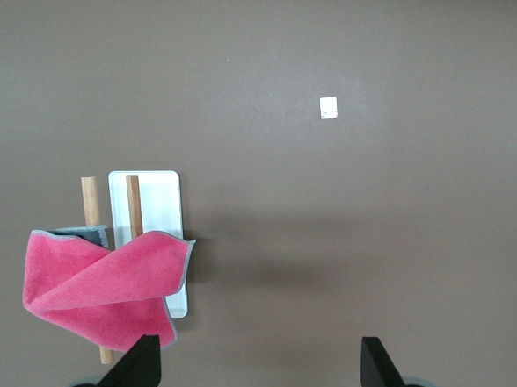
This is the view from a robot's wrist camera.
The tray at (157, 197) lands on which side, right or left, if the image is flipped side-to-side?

right

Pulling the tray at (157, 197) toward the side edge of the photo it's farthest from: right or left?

right

